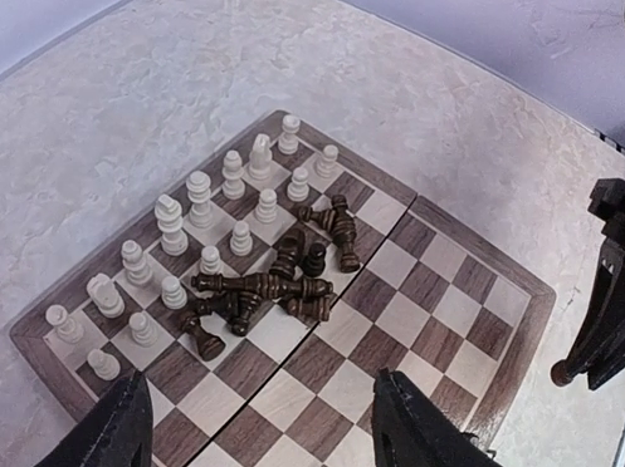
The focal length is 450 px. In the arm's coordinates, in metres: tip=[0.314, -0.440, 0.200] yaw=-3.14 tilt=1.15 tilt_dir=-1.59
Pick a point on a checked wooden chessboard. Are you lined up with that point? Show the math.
Checked wooden chessboard: at (439, 308)
Going straight down, the gripper lands at: (247, 450)
Gap right in the image: about 0.132 m
Gap up in the image: about 0.087 m
Image right, in the arm's axes = (cos(yaw), sin(yaw)) = (cos(-3.14), sin(-3.14)) = (-1.000, -0.002)
Image up, in the arm's axes = (-sin(yaw), cos(yaw)) = (0.002, -1.000)
Move = gap right * image right + gap up * image up = 0.132 * (-1.000, -0.002) + 0.087 * (0.002, -1.000) = (-0.132, -0.087) m
Target = tip + move = (0.314, -0.440) + (-0.132, -0.087) = (0.182, -0.527) m
Length of the move = sqrt((-0.132)^2 + (-0.087)^2) = 0.158 m
Lined up (within 0.02 m)? 0.158 >= 0.02, so no
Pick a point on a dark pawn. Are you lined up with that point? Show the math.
Dark pawn: at (313, 264)
Going straight down, the gripper lands at: (247, 450)
Gap right in the image: about 0.043 m
Gap up in the image: about 0.117 m
Image right, in the arm's axes = (cos(yaw), sin(yaw)) = (cos(-3.14), sin(-3.14)) = (-1.000, -0.002)
Image up, in the arm's axes = (-sin(yaw), cos(yaw)) = (0.002, -1.000)
Move = gap right * image right + gap up * image up = 0.043 * (-1.000, -0.002) + 0.117 * (0.002, -1.000) = (-0.043, -0.117) m
Target = tip + move = (0.314, -0.440) + (-0.043, -0.117) = (0.271, -0.557) m
Length of the move = sqrt((-0.043)^2 + (-0.117)^2) = 0.125 m
Lined up (within 0.02 m)? 0.125 >= 0.02, so no
